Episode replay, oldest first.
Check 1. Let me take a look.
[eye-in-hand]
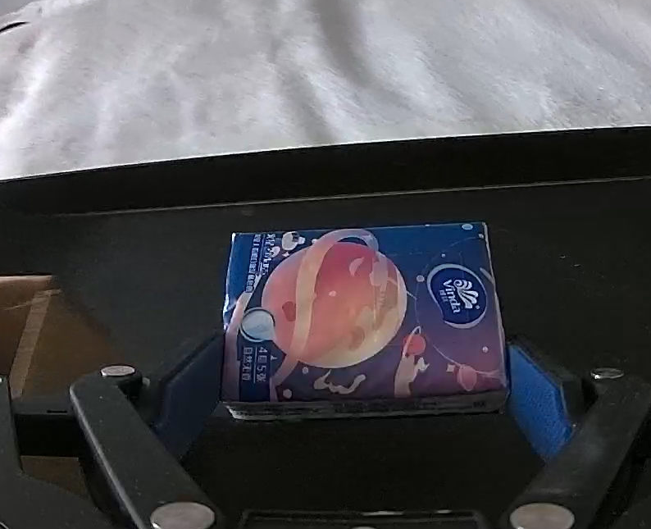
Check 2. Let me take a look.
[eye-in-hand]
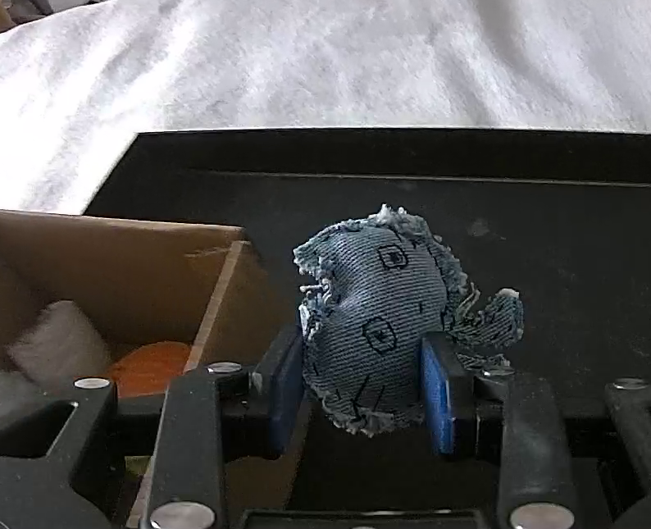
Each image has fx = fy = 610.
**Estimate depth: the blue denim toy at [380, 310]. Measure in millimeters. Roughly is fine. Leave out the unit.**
124

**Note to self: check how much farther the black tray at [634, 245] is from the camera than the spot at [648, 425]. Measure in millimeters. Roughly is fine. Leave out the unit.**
168

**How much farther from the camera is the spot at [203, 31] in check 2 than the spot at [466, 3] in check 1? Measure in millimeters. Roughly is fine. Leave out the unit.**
111

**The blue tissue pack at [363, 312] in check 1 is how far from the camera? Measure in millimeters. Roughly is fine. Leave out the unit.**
125

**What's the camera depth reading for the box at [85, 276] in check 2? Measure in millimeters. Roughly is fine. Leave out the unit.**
236

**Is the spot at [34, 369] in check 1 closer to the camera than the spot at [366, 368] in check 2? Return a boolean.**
false

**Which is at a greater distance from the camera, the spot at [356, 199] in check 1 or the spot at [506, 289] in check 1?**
spot at [356, 199] in check 1

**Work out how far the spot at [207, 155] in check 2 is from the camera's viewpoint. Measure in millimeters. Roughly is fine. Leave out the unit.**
339

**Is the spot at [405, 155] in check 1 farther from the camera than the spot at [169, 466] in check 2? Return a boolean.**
true

